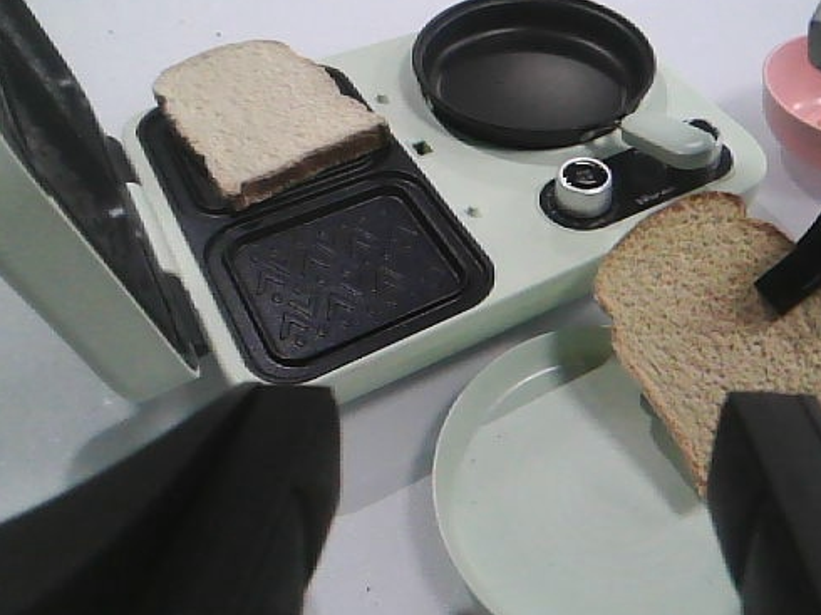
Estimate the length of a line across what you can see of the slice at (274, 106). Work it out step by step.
Real span ≈ 9.9 cm
Endpoints: (190, 145), (333, 80)
Span in the image = sqrt((333 - 190)^2 + (145 - 80)^2) = 157 px
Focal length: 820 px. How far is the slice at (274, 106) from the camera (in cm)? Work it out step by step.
Distance = focal length * real span / span in the image = 820 * 9.9 / 157 = 51.7 cm
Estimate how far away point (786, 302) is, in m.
0.377
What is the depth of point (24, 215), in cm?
26.4
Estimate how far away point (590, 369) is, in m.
0.471
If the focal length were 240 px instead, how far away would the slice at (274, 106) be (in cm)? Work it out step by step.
Distance = focal length * real span / span in the image = 240 * 9.9 / 157 = 15.1 cm
